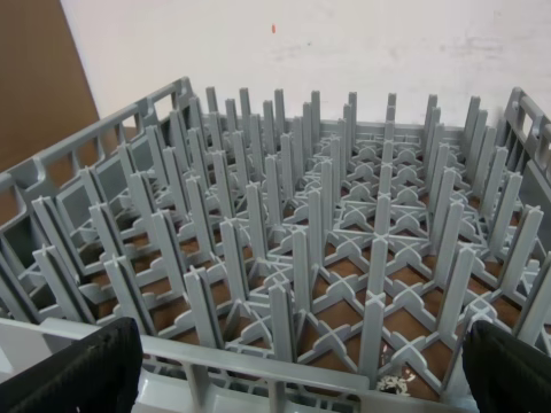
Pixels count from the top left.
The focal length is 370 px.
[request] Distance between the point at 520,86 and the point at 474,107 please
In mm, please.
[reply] 99 mm
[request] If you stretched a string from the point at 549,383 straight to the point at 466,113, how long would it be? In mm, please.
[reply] 553 mm
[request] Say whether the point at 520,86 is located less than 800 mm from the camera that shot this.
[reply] yes
